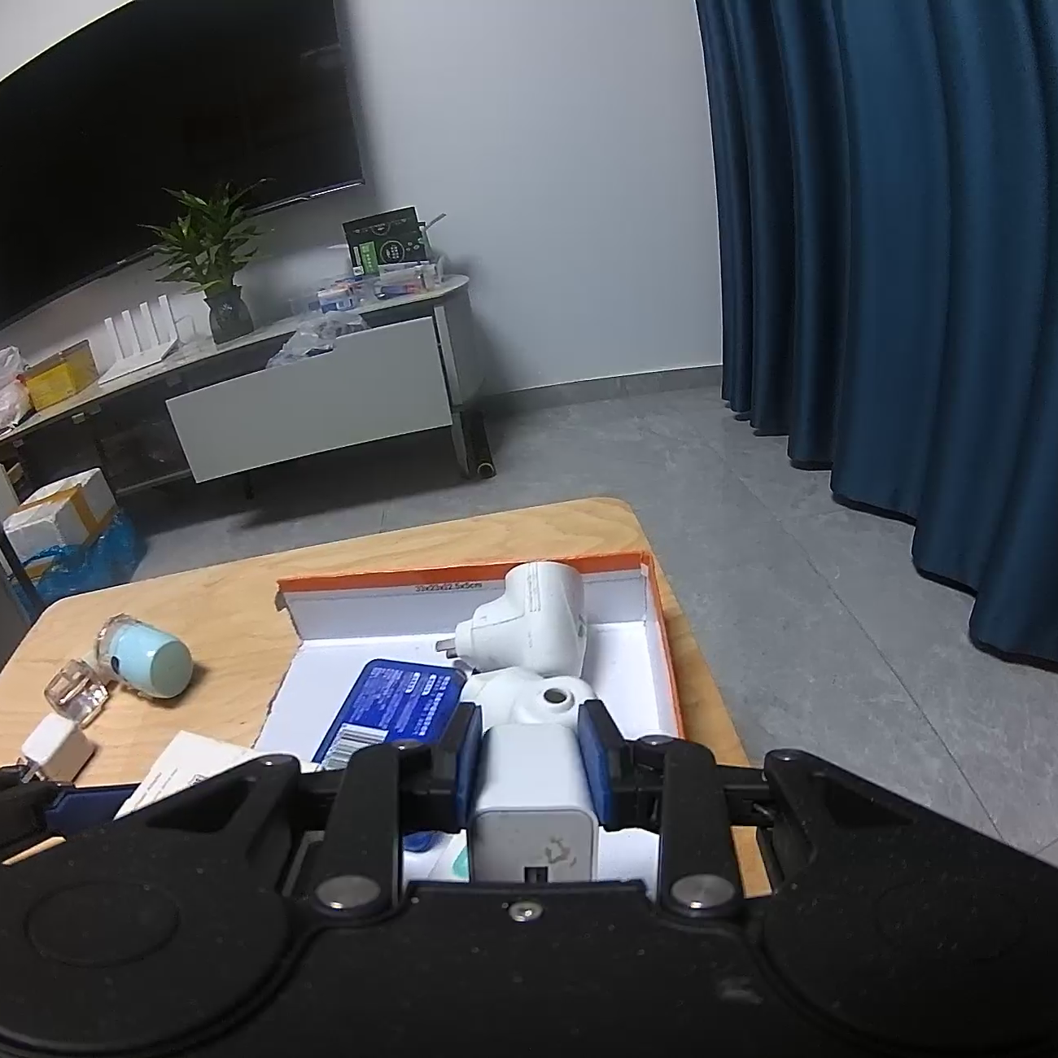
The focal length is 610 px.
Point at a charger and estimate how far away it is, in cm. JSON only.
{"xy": [532, 828], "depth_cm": 9.4}
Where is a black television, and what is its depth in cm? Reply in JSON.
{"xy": [247, 111], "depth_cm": 105.8}
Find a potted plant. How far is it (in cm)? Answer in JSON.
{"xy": [203, 247], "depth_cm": 111.7}
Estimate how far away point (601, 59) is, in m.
1.122
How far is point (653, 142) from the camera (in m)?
1.262
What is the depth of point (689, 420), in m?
1.547
